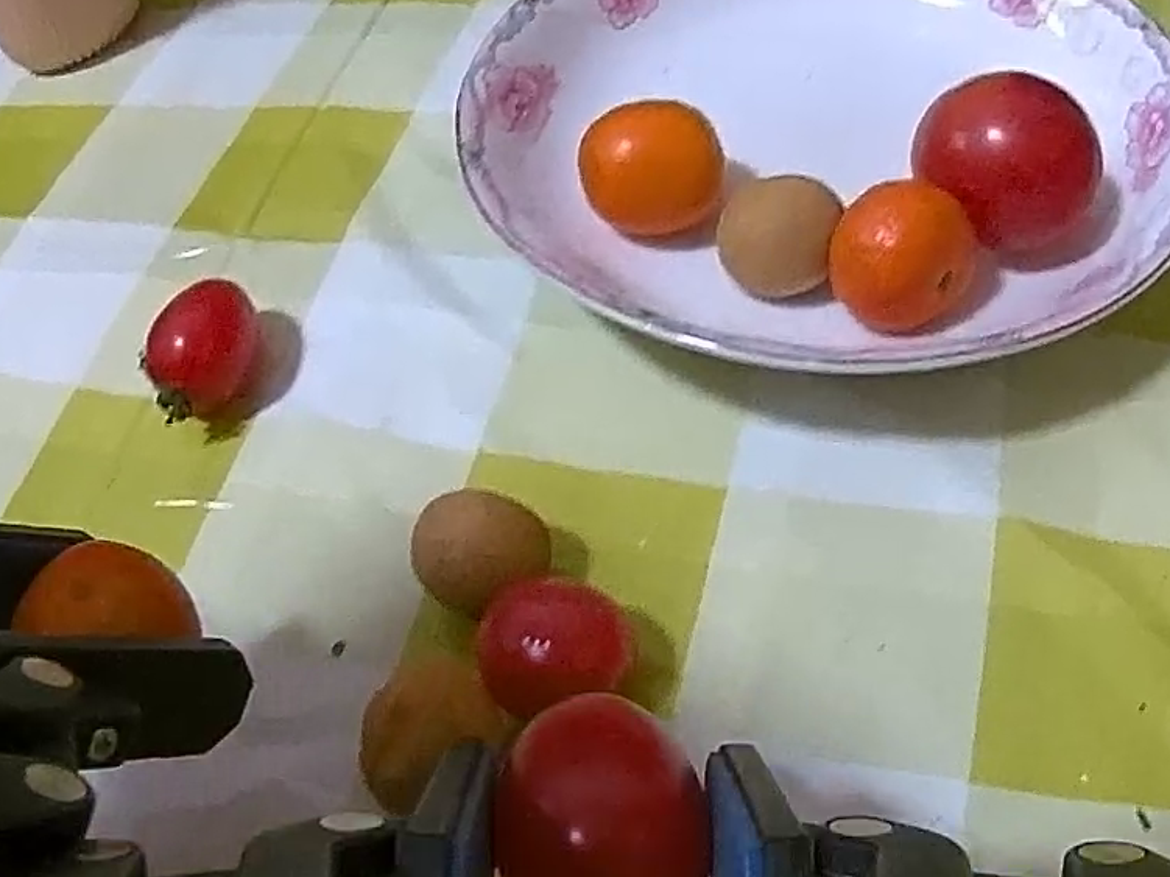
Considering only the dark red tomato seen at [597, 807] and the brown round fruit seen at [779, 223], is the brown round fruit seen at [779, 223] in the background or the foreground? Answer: the background
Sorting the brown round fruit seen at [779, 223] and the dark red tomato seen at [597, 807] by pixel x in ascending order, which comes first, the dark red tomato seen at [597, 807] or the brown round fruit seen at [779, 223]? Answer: the dark red tomato
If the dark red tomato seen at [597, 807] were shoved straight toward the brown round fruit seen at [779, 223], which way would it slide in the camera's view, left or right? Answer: right
